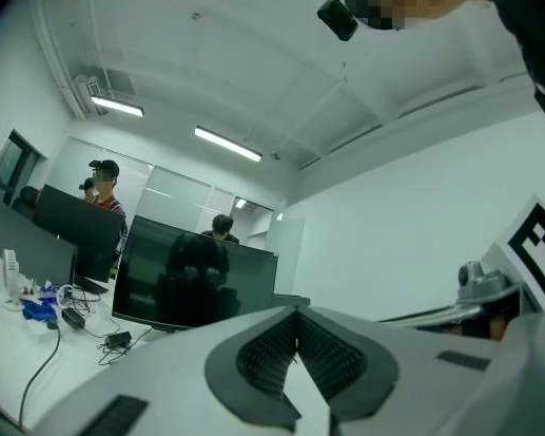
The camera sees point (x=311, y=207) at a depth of 258.0 cm.
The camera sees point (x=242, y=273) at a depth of 62.3 cm.
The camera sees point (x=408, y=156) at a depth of 129.3 cm.
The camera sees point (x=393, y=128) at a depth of 169.2 cm.
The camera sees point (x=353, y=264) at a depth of 153.9 cm.
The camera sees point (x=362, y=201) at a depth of 170.2 cm.
